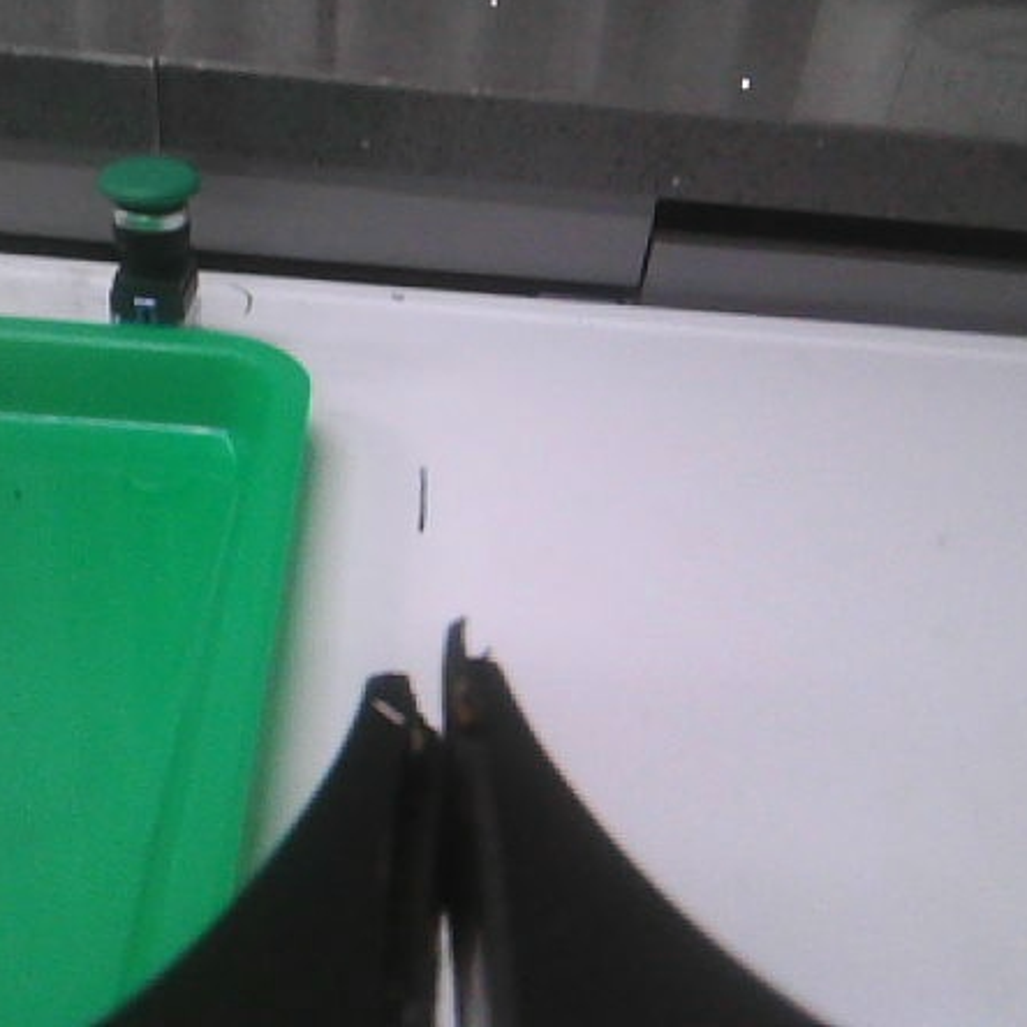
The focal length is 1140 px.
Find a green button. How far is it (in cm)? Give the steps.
Pixel: (149, 183)
Opposite edges: (100, 185), (197, 185)
Size in the image = 197 - 100 = 97 px
Physical size: about 3.5 cm
Depth = focal length * physical size / size in the image = 1140 * 3.5 / 97 = 41.1 cm
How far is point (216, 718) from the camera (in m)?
0.28
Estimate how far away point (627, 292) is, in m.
0.55
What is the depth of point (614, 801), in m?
0.30
